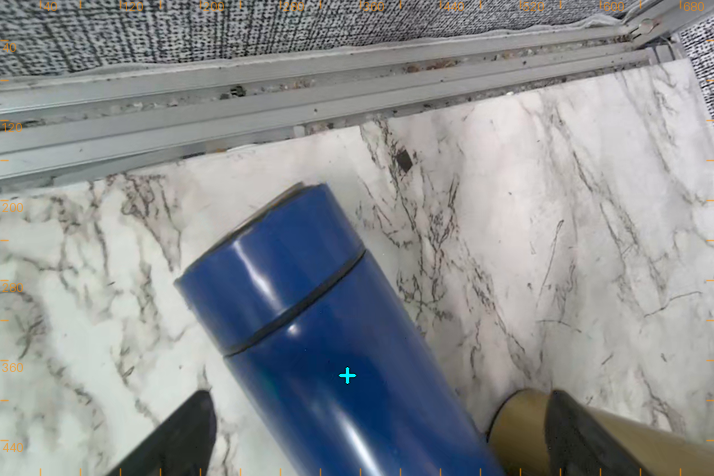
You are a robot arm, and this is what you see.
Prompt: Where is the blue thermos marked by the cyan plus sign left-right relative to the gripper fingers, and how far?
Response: 0.3 inches left.

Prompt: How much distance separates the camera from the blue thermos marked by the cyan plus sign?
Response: 4.8 inches.

